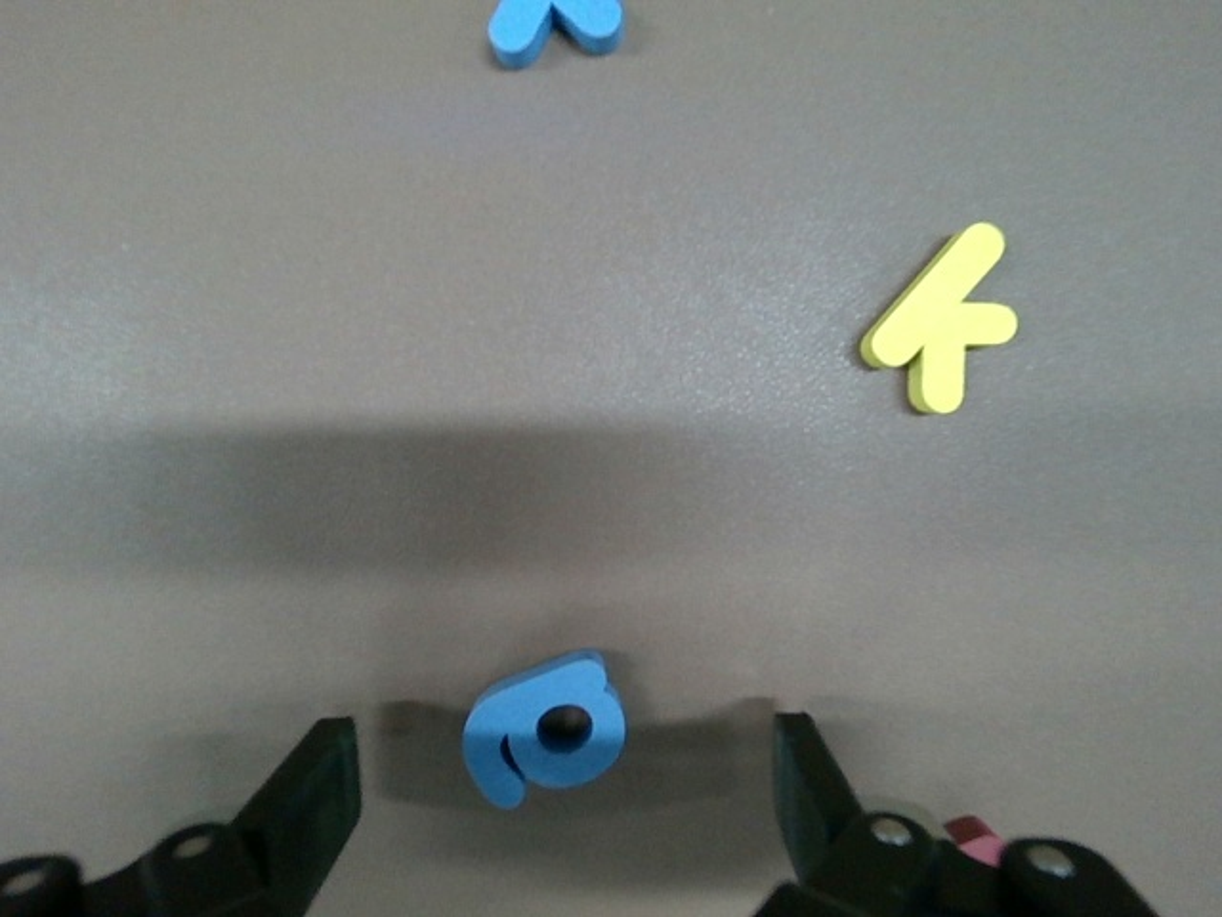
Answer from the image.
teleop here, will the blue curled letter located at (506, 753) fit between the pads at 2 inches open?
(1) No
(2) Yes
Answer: (2)
